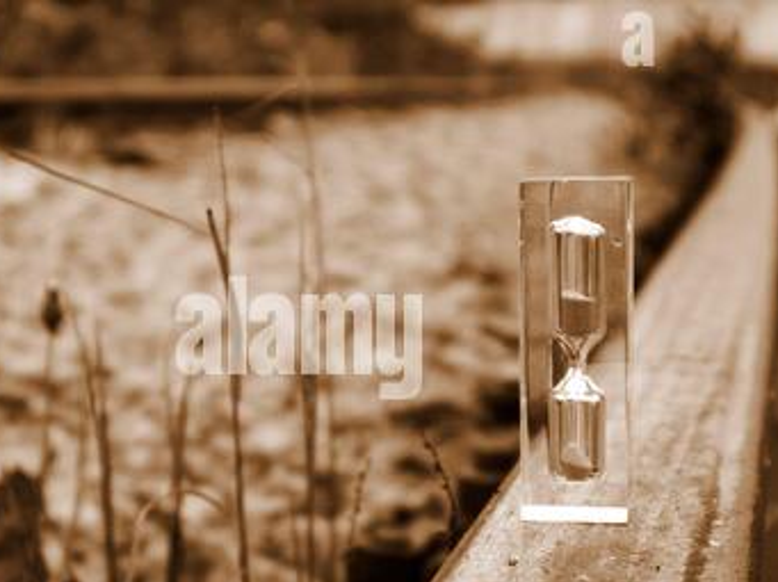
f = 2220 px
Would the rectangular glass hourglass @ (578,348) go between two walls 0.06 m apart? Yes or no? Yes
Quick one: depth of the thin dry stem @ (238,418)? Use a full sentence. The thin dry stem @ (238,418) is at a depth of 0.713 m.
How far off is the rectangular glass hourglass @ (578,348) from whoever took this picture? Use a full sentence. The scene depth at the rectangular glass hourglass @ (578,348) is 0.665 m.
